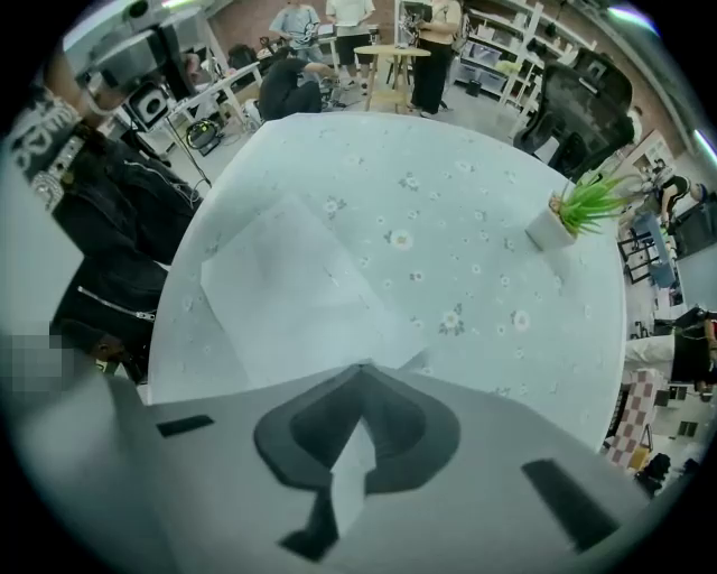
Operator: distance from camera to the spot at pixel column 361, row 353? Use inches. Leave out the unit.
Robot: 5.3
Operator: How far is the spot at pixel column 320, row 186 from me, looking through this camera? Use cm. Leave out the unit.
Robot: 18.0
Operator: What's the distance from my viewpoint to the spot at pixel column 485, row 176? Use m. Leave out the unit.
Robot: 0.170
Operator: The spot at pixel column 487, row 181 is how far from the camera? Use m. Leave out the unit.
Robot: 0.168
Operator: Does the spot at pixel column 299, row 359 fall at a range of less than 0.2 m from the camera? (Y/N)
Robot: Y
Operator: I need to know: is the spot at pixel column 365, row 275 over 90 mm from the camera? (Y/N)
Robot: Y
